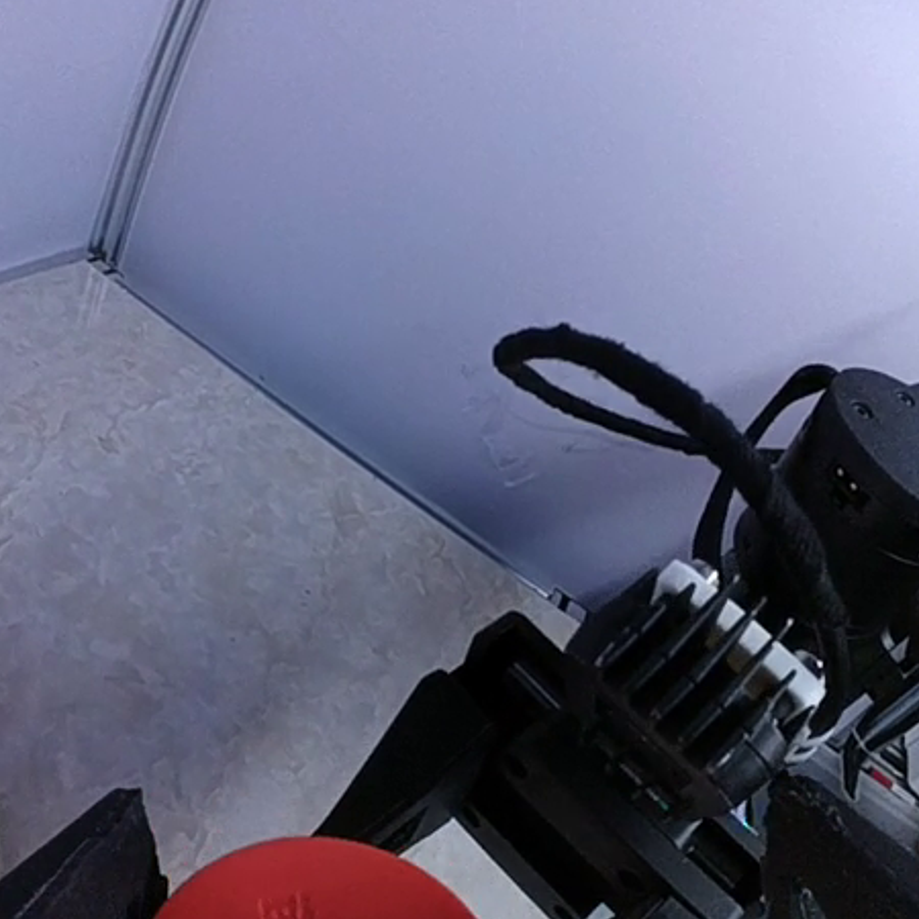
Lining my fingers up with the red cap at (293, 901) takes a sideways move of 0.022 m to the left.
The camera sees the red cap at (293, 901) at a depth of 0.081 m.
